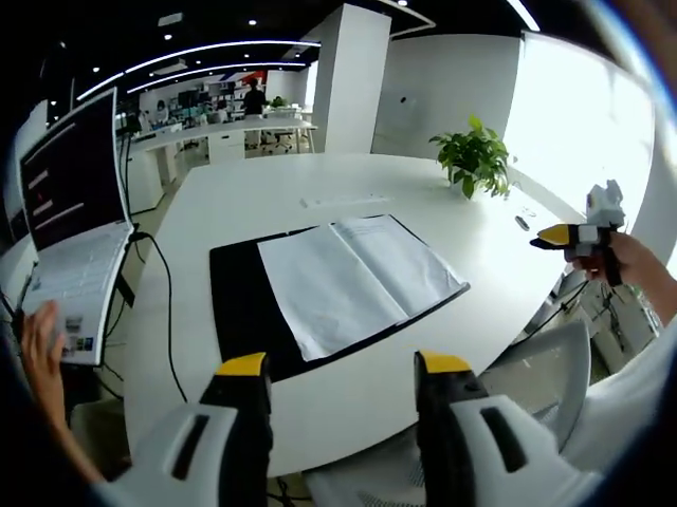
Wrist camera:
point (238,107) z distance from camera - 3605 millimetres.
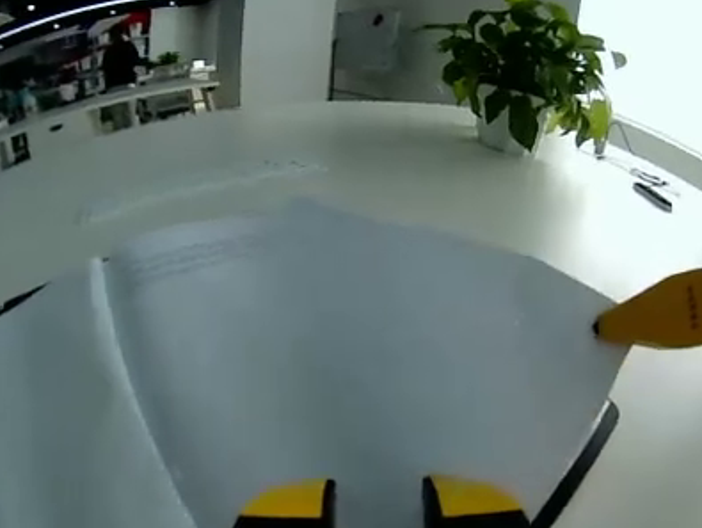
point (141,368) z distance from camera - 159 millimetres.
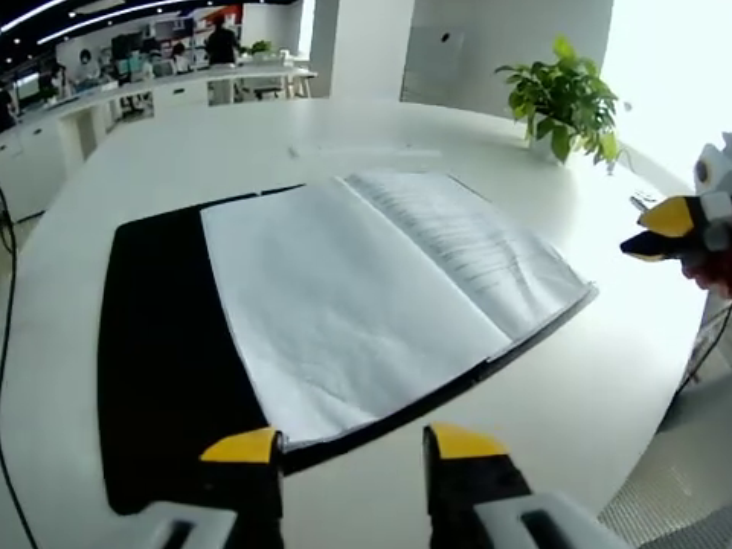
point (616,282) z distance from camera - 341 millimetres.
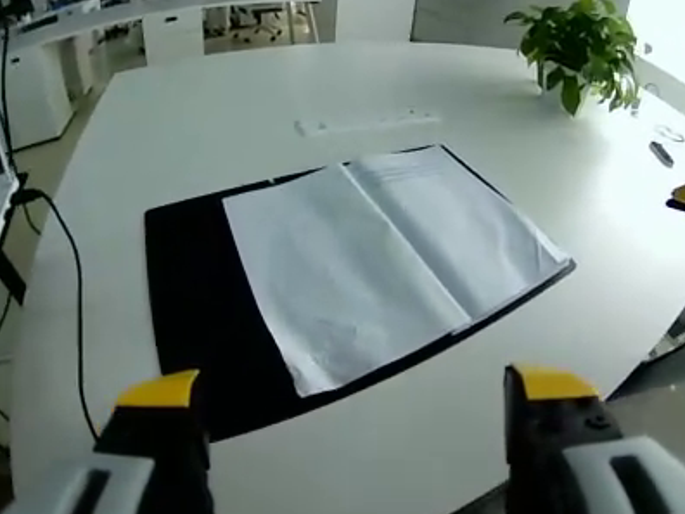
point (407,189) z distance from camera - 488 millimetres.
